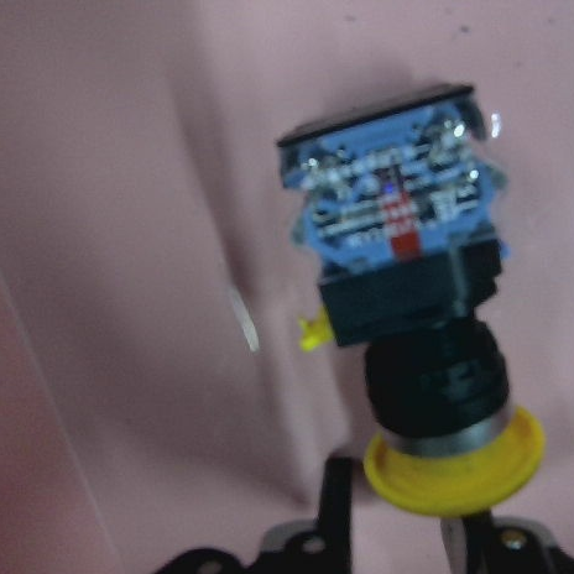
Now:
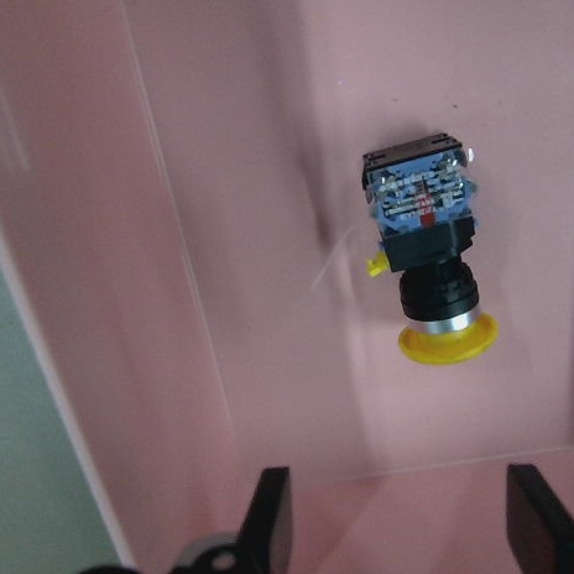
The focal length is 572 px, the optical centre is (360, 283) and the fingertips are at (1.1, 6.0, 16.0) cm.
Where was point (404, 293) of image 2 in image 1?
[371, 383]
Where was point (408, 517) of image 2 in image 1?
out of view
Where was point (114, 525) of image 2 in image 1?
out of view
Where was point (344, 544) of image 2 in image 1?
out of view
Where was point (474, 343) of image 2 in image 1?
[500, 471]
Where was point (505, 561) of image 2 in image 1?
out of view
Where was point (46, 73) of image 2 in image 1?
out of view
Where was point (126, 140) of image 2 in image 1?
out of view
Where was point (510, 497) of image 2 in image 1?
out of view
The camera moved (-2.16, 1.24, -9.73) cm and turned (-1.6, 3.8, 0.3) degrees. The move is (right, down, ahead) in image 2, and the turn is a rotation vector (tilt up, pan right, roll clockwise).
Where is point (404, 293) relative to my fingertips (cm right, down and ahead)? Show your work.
Match in image 1: (371, 383)
Lens distortion: small
With the camera's turn undone = (371, 383) rotated by (1.6, -3.8, -0.3) degrees = (334, 367)
Shift in y = 367 - 293 = 74 px
Pixels from centre = 367 - 283 = 84 px
Depth = (focal length · move down - pixels from centre · move ahead) / shift = (572 · 1.24 - 84 · (-9.73)) / 74 = (709.28 - (-817.32)) / 74 = 1526.6 / 74 = 20.6 cm
Right of the camera = (x - centre x) · depth / focal length = (404 - 360) · 20.6 / 572 = 1.6 cm
Down from the camera = (y - centre y) · depth / focal length = (293 - 283) · 20.6 / 572 = 0.4 cm
From the fingertips = (right, down, depth) - fingertips = (1.6, 0.4, 20.6) - (1.1, 6.0, 16.0) = (0.5, -5.6, 4.6) cm
If I closed now, would that point be between the fingertips? no
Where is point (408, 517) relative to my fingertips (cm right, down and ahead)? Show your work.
Match in image 1: out of view, so can't triangulate
Depth ≈ 25.7 cm
Right of the camera = (x - centre x) · depth / focal length = (408 - 360) · 25.7 / 572 = 2.2 cm
Down from the camera = (y - centre y) · depth / focal length = (517 - 283) · 25.7 / 572 = 10.5 cm
From the fingertips = (right, down, depth) - fingertips = (2.2, 10.5, 25.7) - (1.1, 6.0, 16.0) = (1.1, 4.5, 9.7) cm
If I closed now, would that point be between the fingertips? no
